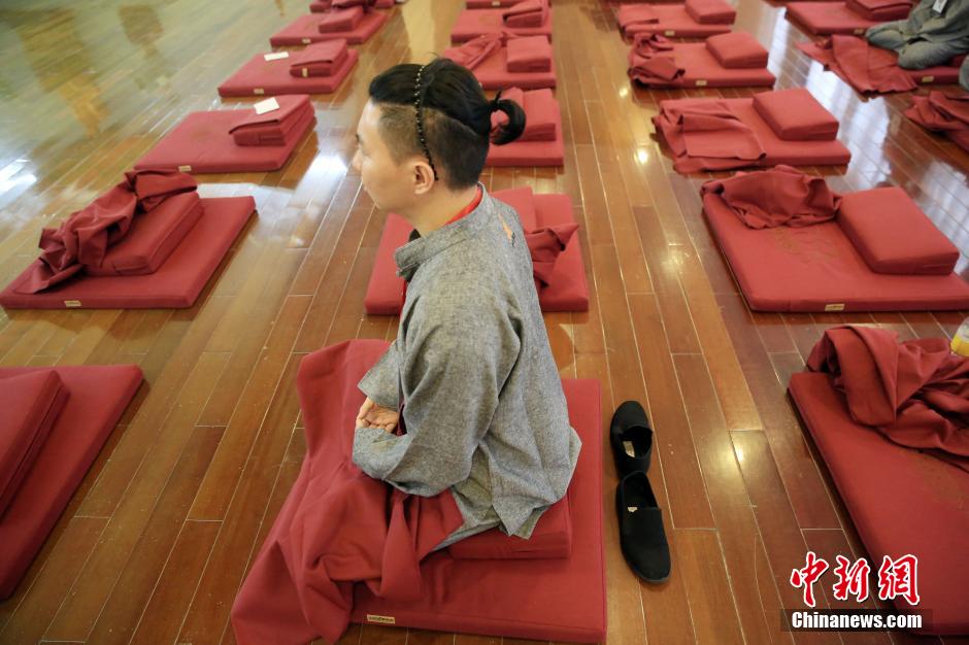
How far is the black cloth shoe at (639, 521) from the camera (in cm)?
183.8
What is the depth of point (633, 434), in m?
2.100
